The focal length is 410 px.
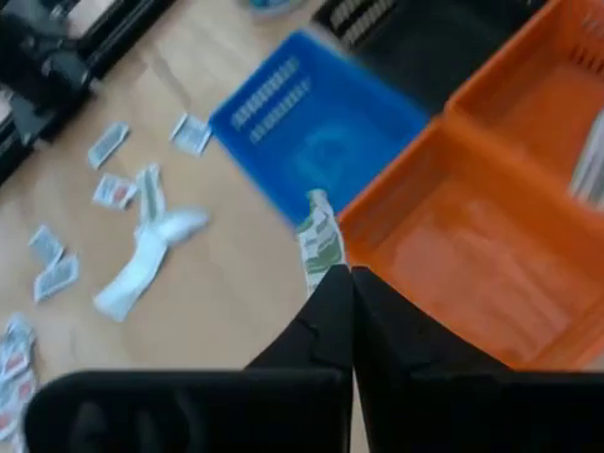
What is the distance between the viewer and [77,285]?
1.403 feet

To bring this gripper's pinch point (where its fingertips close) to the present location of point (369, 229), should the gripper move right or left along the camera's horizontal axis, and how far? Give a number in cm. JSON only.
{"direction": "right", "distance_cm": 3.4}

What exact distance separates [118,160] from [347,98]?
0.896ft

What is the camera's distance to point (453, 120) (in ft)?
0.830

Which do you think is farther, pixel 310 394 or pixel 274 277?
pixel 274 277

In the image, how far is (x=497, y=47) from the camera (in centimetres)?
32.3

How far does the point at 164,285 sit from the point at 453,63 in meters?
0.319

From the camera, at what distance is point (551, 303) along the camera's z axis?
246 mm

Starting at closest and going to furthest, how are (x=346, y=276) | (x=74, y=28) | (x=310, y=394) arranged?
(x=310, y=394) → (x=346, y=276) → (x=74, y=28)

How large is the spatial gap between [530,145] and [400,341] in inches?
10.56

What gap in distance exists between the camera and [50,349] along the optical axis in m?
0.414

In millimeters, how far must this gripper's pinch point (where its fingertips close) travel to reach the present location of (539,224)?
196

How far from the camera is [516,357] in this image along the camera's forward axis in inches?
9.58

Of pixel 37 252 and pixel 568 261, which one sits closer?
pixel 568 261

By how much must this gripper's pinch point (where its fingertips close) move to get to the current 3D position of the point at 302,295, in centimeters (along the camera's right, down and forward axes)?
(-1.2, 3.5, 21.1)

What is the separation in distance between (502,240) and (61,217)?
462 mm

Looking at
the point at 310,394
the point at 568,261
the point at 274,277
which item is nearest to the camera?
the point at 310,394

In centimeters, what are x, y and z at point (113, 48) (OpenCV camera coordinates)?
(-23.6, -22.3, 51.5)

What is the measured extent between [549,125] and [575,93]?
0.094 ft

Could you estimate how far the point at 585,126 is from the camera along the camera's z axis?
269 millimetres

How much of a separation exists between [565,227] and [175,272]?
310 millimetres

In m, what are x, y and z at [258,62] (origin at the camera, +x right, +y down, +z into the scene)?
(-0.045, -0.170, 0.424)

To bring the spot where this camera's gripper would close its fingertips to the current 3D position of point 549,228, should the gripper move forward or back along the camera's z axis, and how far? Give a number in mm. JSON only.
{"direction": "forward", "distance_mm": 135}

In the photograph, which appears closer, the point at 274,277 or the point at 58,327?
the point at 274,277

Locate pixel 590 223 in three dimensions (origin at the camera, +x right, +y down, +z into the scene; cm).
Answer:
(15.0, -0.2, 20.8)

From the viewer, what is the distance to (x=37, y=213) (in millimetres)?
498

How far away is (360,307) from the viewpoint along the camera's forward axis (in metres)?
0.085
